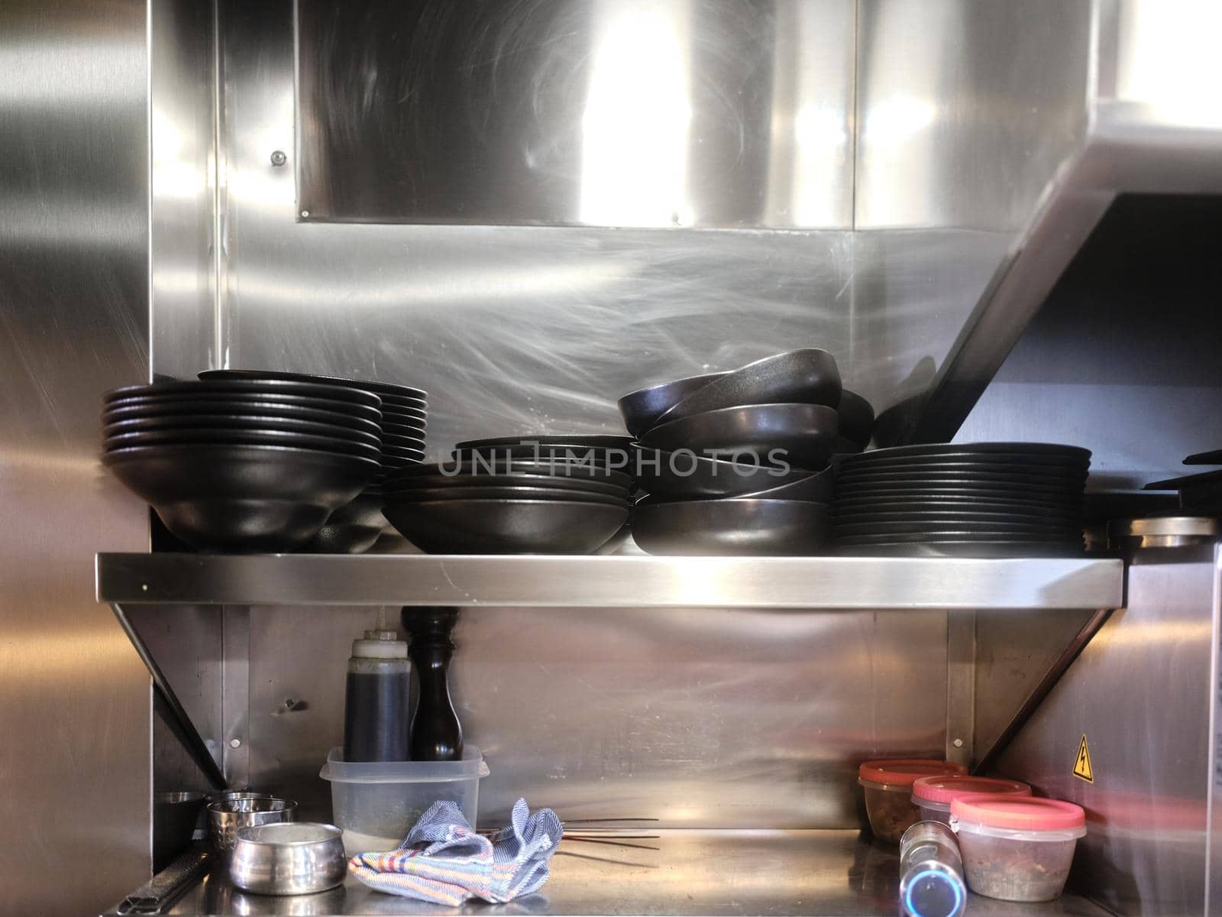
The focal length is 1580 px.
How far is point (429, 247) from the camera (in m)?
1.904
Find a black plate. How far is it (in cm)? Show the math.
Location: (241, 425)
Edge pixels: (107, 425), (376, 429)
Span in pixels = √((376 - 107)² + (429 - 425)²) = 269 px
True span ≈ 25.5 cm
Distance = focal length × true span / span in pixels = 1580 × 25.5 / 269 = 149.8 cm
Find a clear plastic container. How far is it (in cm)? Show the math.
Location: (397, 795)
Edge pixels: (331, 810), (486, 776)
Span in pixels = √((486 - 331)² + (810 - 776)²) = 159 px
True span ≈ 16.9 cm
Distance = focal length × true span / span in pixels = 1580 × 16.9 / 159 = 167.9 cm
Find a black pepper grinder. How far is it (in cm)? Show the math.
Location: (433, 684)
Edge pixels: (429, 608), (438, 759)
Span in pixels = √((438 - 429)² + (759 - 608)²) = 151 px
True span ≈ 17.1 cm
Distance = focal length × true span / span in pixels = 1580 × 17.1 / 151 = 178.9 cm
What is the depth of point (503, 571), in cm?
151.8
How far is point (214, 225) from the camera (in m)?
1.869
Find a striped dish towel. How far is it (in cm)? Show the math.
Location: (463, 859)
Edge pixels: (353, 873), (559, 841)
Span in pixels = √((559 - 353)² + (873 - 841)²) = 208 px
True span ≈ 20.8 cm
Distance = focal length × true span / span in pixels = 1580 × 20.8 / 208 = 158.0 cm
